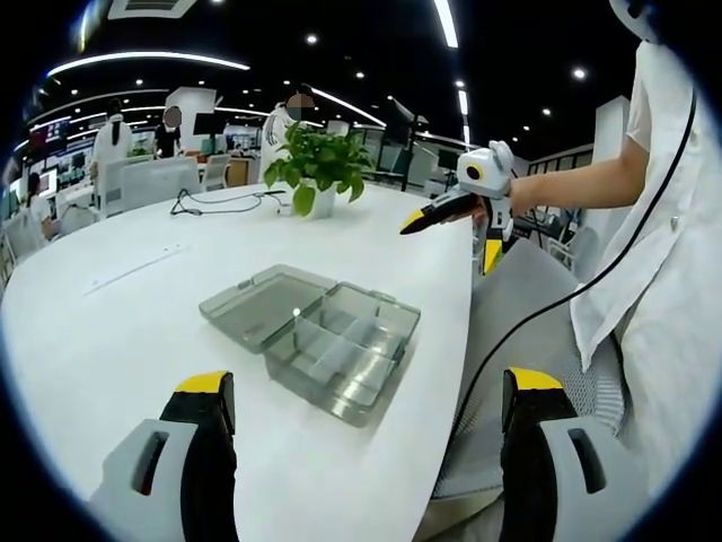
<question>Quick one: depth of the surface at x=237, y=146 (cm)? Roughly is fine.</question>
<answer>440</answer>
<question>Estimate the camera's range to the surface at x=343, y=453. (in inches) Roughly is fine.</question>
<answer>6</answer>
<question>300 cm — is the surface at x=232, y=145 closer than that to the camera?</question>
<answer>No.</answer>
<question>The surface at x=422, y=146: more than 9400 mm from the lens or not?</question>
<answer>No.</answer>
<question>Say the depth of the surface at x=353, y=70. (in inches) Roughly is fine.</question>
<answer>126</answer>
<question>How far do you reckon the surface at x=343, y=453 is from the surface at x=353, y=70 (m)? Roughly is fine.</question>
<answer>4.87</answer>
